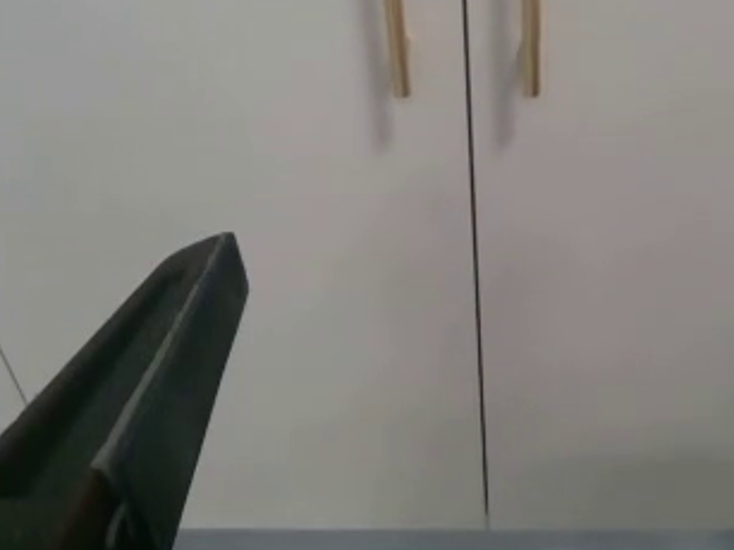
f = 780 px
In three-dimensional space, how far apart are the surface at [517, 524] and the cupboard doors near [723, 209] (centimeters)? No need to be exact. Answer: Approx. 38 centimeters.
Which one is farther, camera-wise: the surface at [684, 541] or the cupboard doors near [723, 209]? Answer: The surface at [684, 541].
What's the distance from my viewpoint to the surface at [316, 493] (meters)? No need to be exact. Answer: Approx. 0.76 meters.
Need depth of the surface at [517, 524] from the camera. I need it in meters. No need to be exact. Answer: Approx. 0.76 meters.
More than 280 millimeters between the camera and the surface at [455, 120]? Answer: Yes.
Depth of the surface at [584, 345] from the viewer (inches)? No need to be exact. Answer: Approx. 25 inches.
